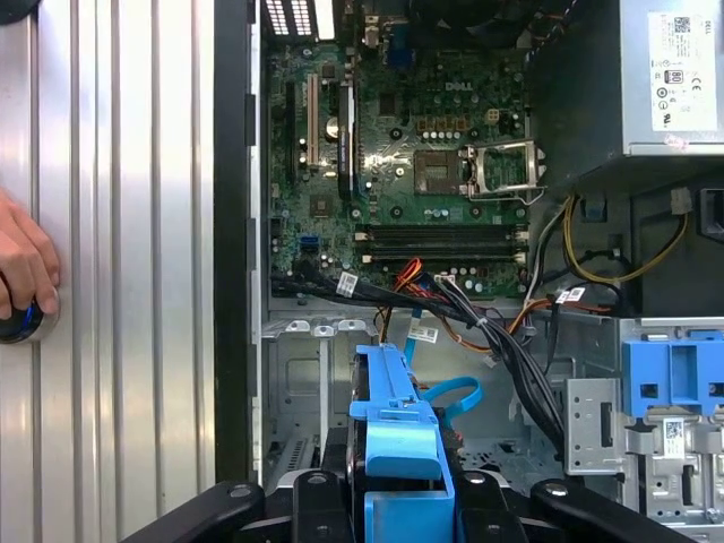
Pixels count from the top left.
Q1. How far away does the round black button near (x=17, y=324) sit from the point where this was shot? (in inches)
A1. 16

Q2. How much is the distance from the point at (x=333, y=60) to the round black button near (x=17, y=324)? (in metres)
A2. 0.38

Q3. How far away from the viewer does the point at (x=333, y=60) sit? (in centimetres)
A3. 43

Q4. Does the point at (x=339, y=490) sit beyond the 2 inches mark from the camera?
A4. Yes

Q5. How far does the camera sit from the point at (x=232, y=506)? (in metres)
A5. 0.10

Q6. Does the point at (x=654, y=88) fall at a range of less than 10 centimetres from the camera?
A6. No

